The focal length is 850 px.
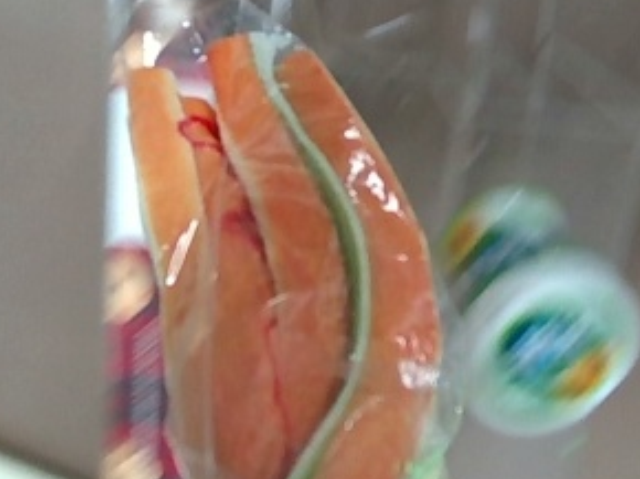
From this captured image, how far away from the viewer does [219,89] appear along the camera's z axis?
0.555 ft

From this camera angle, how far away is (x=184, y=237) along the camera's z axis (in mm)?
148

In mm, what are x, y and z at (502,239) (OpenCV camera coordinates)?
(68, 0, 316)

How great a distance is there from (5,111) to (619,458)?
1.529 feet

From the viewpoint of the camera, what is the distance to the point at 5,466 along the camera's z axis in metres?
0.584

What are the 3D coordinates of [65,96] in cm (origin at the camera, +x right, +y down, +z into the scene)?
(-14.1, -8.0, 47.6)

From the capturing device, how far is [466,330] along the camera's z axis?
293mm

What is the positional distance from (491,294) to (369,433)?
6.74 inches

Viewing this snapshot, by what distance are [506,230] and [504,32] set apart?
0.189m

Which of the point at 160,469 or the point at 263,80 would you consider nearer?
the point at 263,80

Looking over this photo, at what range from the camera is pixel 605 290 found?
0.912 feet

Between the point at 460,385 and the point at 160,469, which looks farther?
the point at 160,469

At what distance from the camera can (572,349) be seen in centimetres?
28.4

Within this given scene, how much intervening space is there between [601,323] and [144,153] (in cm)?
17.8

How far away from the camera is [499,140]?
0.496 m

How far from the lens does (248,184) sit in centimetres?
14.8

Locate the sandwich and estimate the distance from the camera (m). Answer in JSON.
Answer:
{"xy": [285, 314], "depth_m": 0.131}

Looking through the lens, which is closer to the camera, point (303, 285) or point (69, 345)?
point (303, 285)
